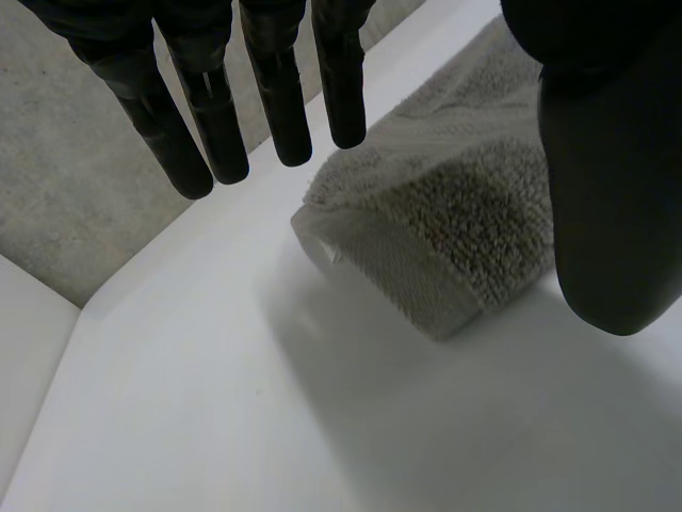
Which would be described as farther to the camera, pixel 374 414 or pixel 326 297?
pixel 326 297

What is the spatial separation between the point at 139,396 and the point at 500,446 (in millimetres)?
244

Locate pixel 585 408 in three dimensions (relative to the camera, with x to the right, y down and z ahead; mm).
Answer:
(64, 39, 110)

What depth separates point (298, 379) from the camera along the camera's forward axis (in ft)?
0.617

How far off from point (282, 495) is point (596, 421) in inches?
4.11

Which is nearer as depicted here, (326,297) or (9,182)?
(326,297)

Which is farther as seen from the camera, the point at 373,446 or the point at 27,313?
the point at 27,313

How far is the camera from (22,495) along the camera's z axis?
28.0 centimetres

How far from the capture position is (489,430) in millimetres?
120

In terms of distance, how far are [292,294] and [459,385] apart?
12.9cm

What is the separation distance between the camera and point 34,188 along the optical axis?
511mm

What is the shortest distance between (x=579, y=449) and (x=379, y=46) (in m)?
0.580

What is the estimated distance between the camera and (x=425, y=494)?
118 millimetres

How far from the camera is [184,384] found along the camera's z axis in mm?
248

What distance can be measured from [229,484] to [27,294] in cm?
46.4

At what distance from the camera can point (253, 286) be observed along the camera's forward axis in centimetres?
28.5

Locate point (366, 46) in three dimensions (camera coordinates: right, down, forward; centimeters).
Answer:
(3.4, -30.2, 59.1)

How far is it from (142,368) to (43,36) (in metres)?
0.412

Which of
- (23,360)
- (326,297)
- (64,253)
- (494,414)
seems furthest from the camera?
(64,253)

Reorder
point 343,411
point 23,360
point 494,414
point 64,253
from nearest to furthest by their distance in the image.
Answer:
point 494,414
point 343,411
point 23,360
point 64,253

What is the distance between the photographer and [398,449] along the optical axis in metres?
0.134

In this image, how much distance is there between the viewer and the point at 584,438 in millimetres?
105

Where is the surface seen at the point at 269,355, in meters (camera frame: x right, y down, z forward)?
(-0.038, 0.050, 0.215)
